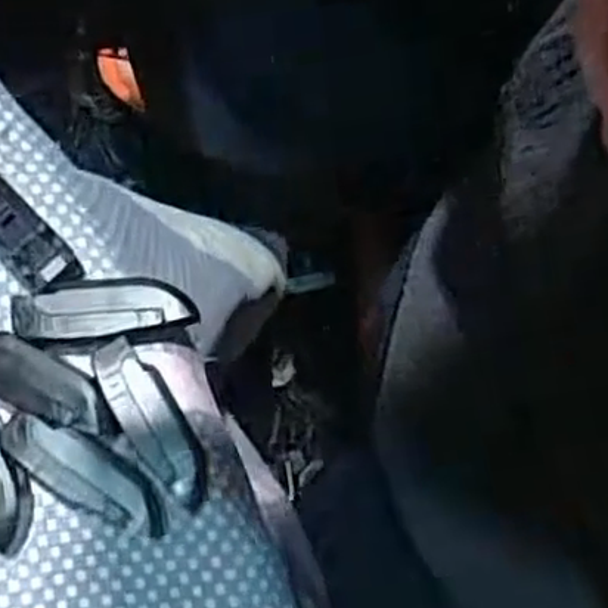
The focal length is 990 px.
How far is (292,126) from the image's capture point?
521 mm

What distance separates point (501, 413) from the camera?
463mm

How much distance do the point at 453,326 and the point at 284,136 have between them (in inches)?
5.45

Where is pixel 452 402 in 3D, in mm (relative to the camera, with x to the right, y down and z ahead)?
(70, 47, 479)

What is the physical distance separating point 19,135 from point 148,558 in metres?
0.143

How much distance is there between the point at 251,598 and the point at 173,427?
5.6cm

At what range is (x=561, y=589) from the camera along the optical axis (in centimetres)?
46.3

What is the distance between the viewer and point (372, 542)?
68.4cm

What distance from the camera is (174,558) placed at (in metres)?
0.298

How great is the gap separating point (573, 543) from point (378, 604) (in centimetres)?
23.7

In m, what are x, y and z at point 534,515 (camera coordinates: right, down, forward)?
(0.106, 0.097, 0.467)

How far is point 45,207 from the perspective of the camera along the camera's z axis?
12.48 inches

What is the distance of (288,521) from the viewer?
0.565 meters

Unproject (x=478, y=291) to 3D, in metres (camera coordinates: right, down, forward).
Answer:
(0.080, -0.006, 0.460)

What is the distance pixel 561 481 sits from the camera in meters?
0.455

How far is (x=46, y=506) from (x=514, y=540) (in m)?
0.255

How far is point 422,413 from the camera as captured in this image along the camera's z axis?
1.619ft

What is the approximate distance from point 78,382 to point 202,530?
58 mm
